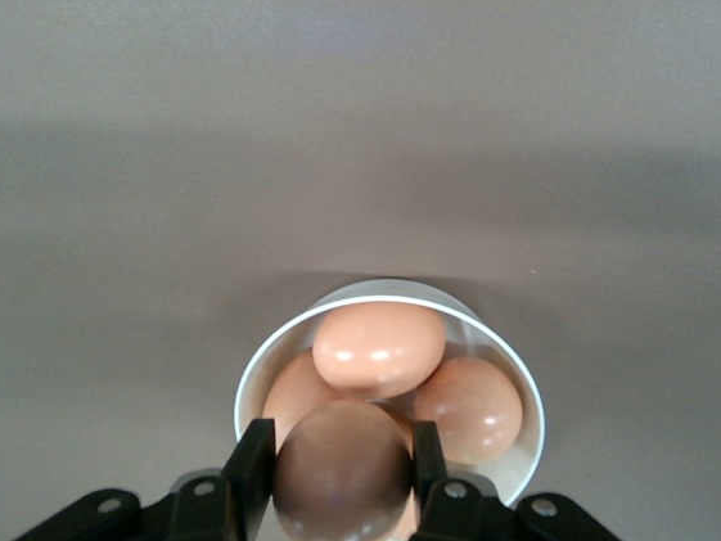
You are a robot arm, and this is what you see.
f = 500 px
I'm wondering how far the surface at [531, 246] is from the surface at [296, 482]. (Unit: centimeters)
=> Just about 13.0 cm.
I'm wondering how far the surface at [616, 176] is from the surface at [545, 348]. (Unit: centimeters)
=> Just about 8.0 cm.
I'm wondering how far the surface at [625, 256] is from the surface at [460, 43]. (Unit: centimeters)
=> Just about 10.9 cm.
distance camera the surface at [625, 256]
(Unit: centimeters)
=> The camera is 20.2 cm from the surface at [625, 256].
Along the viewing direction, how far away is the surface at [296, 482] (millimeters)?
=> Somewhere near 139 mm.
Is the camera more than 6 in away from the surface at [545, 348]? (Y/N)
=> Y
